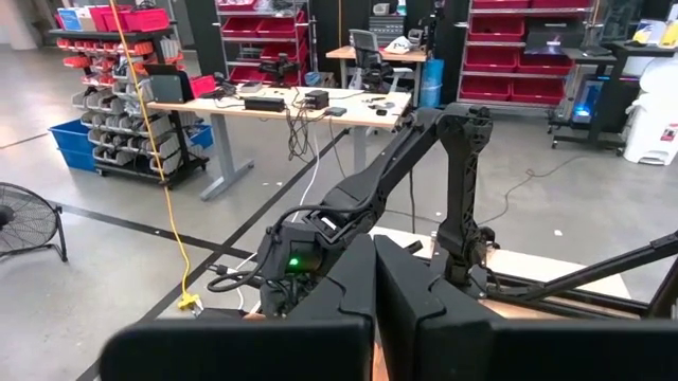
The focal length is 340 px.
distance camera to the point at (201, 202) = 2800 mm
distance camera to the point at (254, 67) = 5088 mm
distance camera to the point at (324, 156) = 3517 mm
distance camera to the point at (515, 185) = 2916 mm
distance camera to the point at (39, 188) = 3010 mm
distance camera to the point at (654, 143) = 3075 mm
